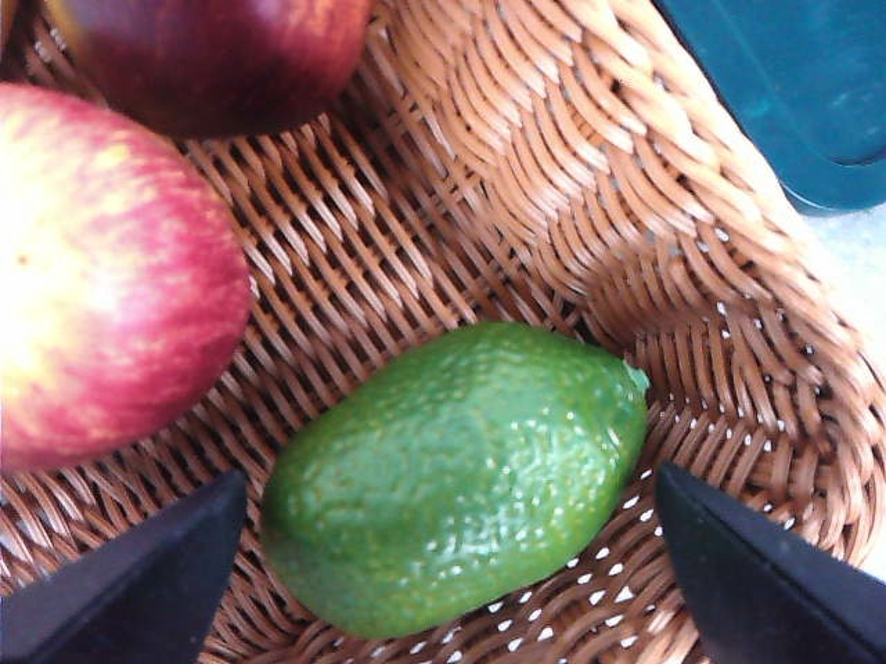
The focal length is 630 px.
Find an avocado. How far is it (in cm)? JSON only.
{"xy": [457, 472], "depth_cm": 11.5}
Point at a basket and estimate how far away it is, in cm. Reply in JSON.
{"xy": [554, 181], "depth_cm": 13.8}
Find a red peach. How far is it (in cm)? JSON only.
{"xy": [112, 277], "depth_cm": 10.9}
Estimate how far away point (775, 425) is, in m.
0.126
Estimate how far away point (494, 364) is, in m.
0.121
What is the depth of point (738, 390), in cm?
13.0
